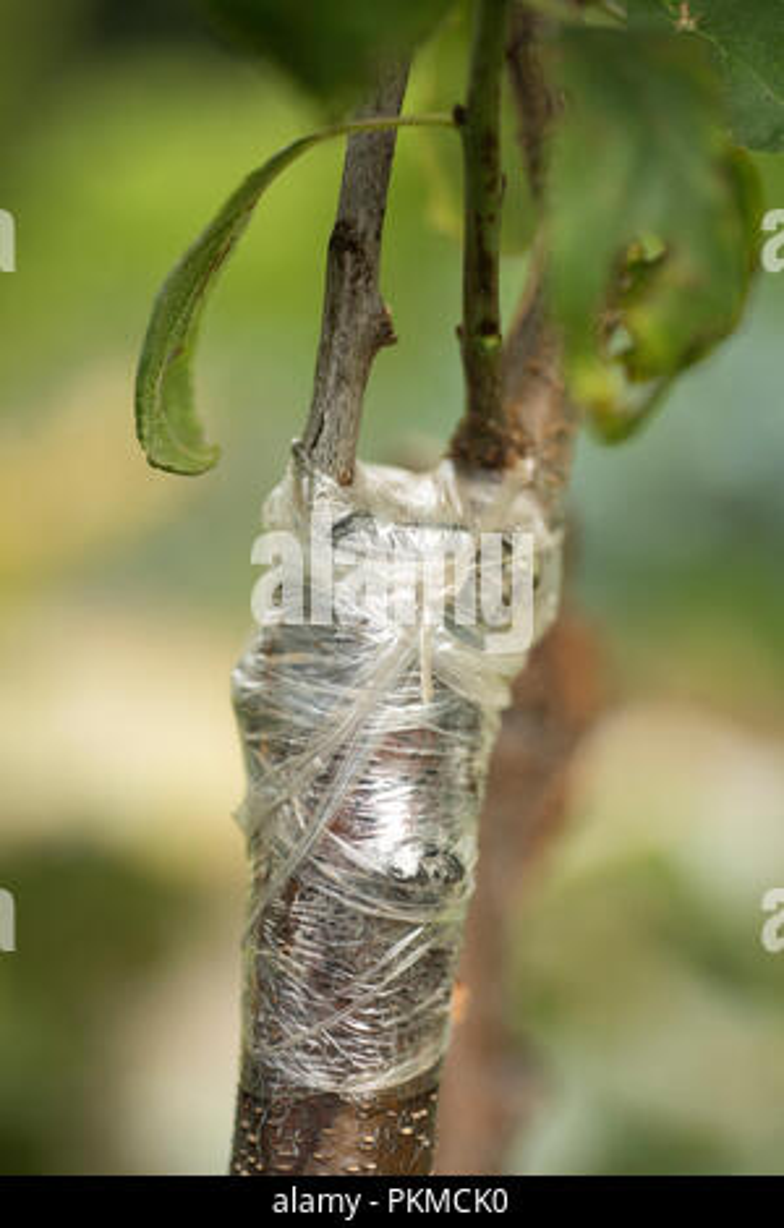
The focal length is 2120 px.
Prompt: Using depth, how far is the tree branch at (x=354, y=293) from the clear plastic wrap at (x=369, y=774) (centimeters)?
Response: They're about 8cm apart.

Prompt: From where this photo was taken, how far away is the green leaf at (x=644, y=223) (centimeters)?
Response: 27cm.

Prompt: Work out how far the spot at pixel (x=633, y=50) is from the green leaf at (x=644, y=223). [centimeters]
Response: Roughly 2cm in a straight line.

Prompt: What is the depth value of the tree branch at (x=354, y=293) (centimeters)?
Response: I'd say 32cm.

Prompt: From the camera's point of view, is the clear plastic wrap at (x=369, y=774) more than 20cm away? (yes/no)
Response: Yes.

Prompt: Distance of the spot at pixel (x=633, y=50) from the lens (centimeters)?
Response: Depth: 27cm.

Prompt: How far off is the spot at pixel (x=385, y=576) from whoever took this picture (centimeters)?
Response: About 34cm from the camera.

